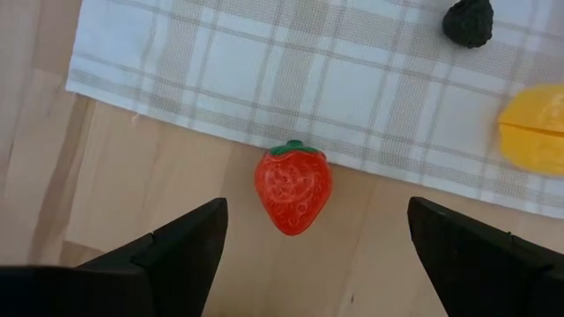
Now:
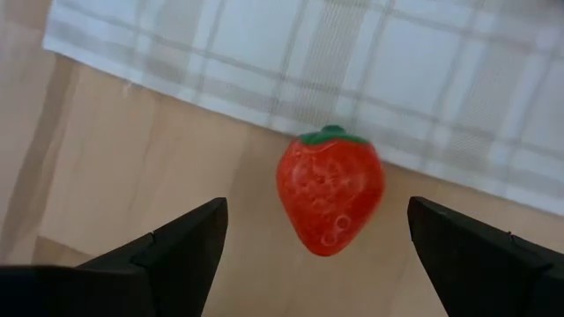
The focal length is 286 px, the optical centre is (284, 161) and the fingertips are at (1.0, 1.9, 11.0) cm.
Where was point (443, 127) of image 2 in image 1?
[376, 136]
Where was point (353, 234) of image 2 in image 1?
[312, 217]
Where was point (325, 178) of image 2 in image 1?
[287, 178]
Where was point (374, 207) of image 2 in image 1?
[324, 196]
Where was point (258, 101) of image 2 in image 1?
[238, 124]
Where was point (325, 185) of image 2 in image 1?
[287, 183]
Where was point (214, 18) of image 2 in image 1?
[202, 64]
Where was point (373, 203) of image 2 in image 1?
[323, 193]
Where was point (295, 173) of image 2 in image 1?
[267, 175]
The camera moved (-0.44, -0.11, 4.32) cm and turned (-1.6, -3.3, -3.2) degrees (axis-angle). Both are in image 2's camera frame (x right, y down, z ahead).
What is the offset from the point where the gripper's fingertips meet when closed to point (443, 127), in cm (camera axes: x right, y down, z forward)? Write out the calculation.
Match in image 1: (376, 136)
Lens distortion: small
With the camera's turn undone = (376, 136) rotated by (1.6, 3.3, 3.2) degrees = (396, 133)
Shift in x = 396 - 443 = -47 px
Pixels from centre = 396 - 284 = 112 px
Depth = (focal length · move right - pixels from centre · move ahead) / shift = (286 · (-0.44) - 112 · 4.32) / (-47) = (-125.84 - 483.84) / (-47) = -609.68 / (-47) = 13.0 cm
Right of the camera = (x - centre x) · depth / focal length = (443 - 284) · 13.0 / 286 = 7.2 cm
Down from the camera = (y - centre y) · depth / focal length = (127 - 161) · 13.0 / 286 = -1.5 cm
Offset = (right, down, depth) - fingertips = (7.2, -1.5, 13.0) - (1.0, 1.9, 11.0) = (6.2, -3.4, 2.0) cm
Between the fingers? no
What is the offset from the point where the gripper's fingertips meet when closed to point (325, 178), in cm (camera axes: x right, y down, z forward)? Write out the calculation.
Match in image 1: (287, 178)
Lens distortion: small
With the camera's turn undone = (287, 178) rotated by (1.6, 3.3, 3.2) degrees = (303, 171)
Shift in x = 303 - 325 = -22 px
Pixels from centre = 303 - 284 = 19 px
Depth = (focal length · move right - pixels from centre · move ahead) / shift = (286 · (-0.44) - 19 · 4.32) / (-22) = (-125.84 - 82.08) / (-22) = -207.92 / (-22) = 9.5 cm
Right of the camera = (x - centre x) · depth / focal length = (325 - 284) · 9.5 / 286 = 1.4 cm
Down from the camera = (y - centre y) · depth / focal length = (178 - 161) · 9.5 / 286 = 0.6 cm
Offset = (right, down, depth) - fingertips = (1.4, 0.6, 9.5) - (1.0, 1.9, 11.0) = (0.4, -1.3, -1.5) cm
Between the fingers? maybe
